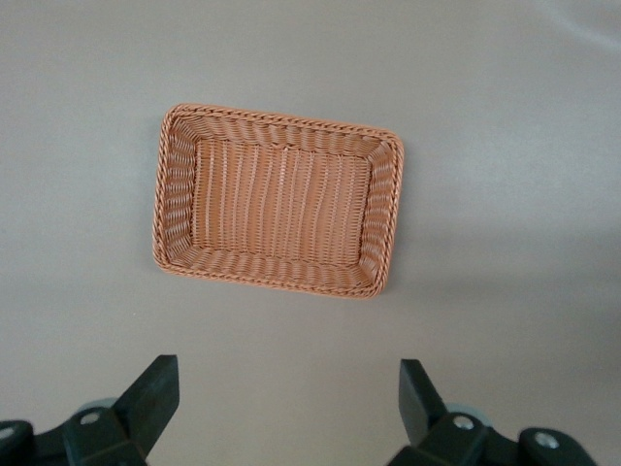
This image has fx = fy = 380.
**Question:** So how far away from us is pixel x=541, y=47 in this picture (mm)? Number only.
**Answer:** 573

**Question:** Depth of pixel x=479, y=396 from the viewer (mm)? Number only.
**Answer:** 631

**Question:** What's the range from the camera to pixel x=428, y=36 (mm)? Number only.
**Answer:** 571

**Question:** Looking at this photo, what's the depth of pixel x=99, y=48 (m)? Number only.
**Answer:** 0.574

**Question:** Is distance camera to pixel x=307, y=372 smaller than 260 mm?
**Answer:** No

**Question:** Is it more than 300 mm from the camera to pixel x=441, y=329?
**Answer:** Yes

